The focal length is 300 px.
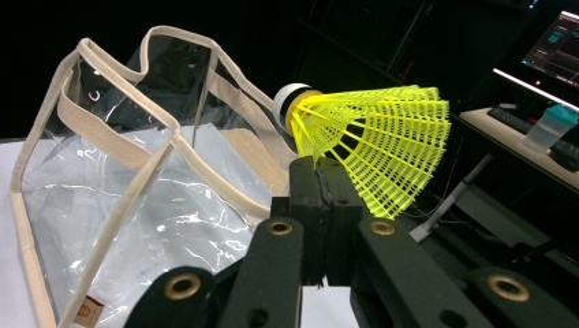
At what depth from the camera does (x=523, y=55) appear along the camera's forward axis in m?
1.154

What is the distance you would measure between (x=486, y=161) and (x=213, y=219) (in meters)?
1.313

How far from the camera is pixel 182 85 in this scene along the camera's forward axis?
0.397 metres

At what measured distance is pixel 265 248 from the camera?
0.208ft

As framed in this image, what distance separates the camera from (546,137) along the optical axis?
916mm

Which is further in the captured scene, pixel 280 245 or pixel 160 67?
pixel 160 67

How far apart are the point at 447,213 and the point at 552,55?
33.07 inches

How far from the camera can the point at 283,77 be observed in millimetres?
1407

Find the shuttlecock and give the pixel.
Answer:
[369, 145]

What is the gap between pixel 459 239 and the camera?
1.627 metres

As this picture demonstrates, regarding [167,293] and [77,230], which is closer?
[167,293]

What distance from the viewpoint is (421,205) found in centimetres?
176.1

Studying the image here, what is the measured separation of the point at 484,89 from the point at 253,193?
1.222 metres

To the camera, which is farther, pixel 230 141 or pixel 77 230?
pixel 230 141

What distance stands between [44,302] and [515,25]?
61.16 inches

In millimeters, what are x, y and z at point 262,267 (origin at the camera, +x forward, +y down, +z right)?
(58, 20, -5)

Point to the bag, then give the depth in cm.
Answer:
[129,205], 22.8 cm

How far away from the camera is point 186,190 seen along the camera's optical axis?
44.2 centimetres

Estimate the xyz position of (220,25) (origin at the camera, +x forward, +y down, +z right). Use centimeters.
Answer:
(109.3, -51.1, -25.3)
